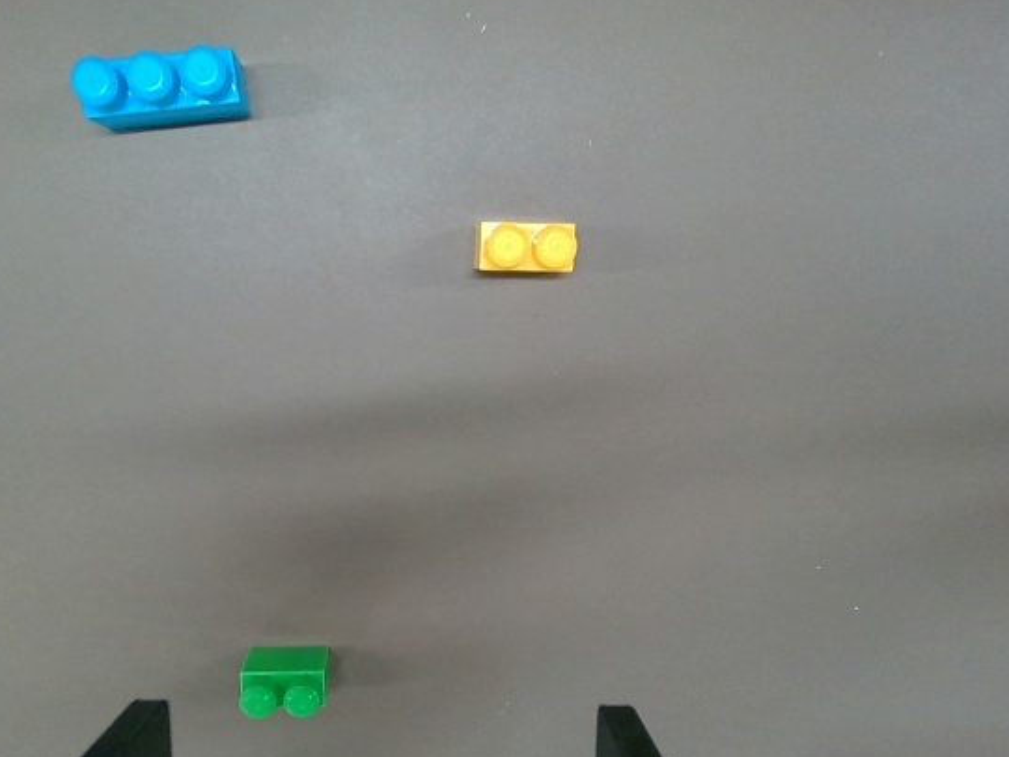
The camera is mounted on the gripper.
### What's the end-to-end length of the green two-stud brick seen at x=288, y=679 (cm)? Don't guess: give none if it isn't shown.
approximately 6.7 centimeters

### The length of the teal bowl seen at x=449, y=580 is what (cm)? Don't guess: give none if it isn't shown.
none

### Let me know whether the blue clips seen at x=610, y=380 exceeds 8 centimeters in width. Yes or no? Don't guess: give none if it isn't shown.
none

